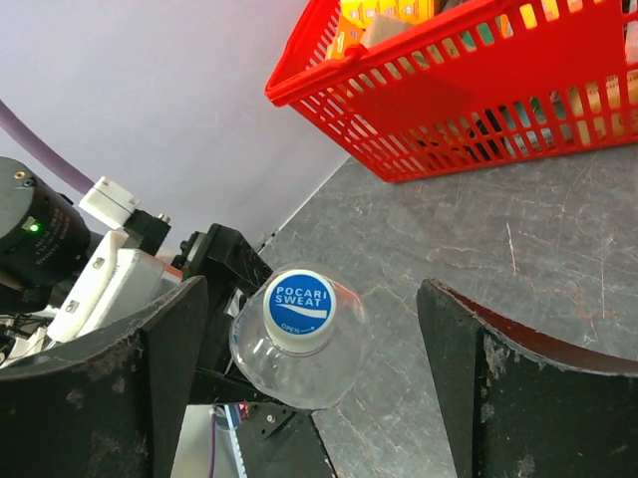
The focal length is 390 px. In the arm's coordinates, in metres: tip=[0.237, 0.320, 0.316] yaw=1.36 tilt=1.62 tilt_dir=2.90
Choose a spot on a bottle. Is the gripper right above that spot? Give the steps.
Bottle: pixel (300, 334)
Where the gripper would land: (326, 297)
Error right in the picture ≈ -0.012 m
Error up in the picture ≈ -0.013 m
Picture right, in the arm's axes = (cos(yaw), sin(yaw)) = (cos(1.36), sin(1.36)) = (0.209, 0.978)
Picture up, in the arm's axes = (-sin(yaw), cos(yaw)) = (-0.978, 0.209)
Move = error right · picture right + error up · picture up = -0.012 · (0.209, 0.978) + (-0.013) · (-0.978, 0.209) = (0.010, -0.014) m
Target = tip + move = (0.237, 0.320) + (0.010, -0.014) = (0.247, 0.306) m
Distance to move = √(0.010² + (-0.014)²) = 0.017 m
Lined up (within 0.02 m)? 0.017 < 0.02, so yes
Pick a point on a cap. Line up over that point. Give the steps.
Cap: pixel (300, 303)
Where the gripper would land: (326, 297)
Error right in the picture ≈ -0.009 m
Error up in the picture ≈ -0.001 m
Picture right, in the arm's axes = (cos(yaw), sin(yaw)) = (cos(1.36), sin(1.36)) = (0.209, 0.978)
Picture up, in the arm's axes = (-sin(yaw), cos(yaw)) = (-0.978, 0.209)
Move = error right · picture right + error up · picture up = -0.009 · (0.209, 0.978) + (-0.001) · (-0.978, 0.209) = (-0.001, -0.009) m
Target = tip + move = (0.237, 0.320) + (-0.001, -0.009) = (0.236, 0.311) m
Distance to move = √((-0.001)² + (-0.009)²) = 0.009 m
Lined up before the move (within 0.02 m)? 0.009 < 0.02, so yes
